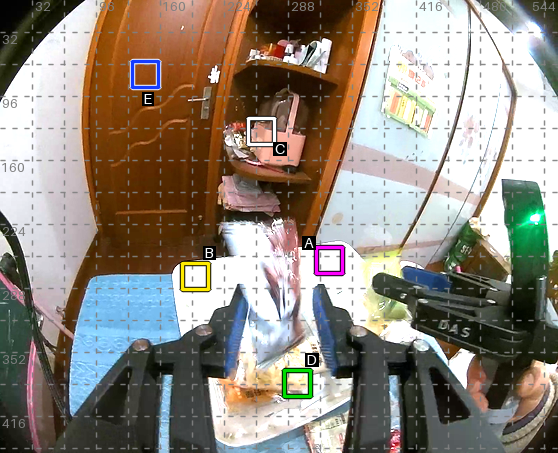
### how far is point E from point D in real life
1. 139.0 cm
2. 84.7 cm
1

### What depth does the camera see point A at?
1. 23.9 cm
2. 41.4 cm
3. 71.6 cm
2

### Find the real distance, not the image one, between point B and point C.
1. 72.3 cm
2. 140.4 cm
1

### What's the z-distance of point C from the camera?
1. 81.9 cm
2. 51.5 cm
1

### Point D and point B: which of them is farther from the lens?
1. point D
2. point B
2

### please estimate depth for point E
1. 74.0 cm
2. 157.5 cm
1

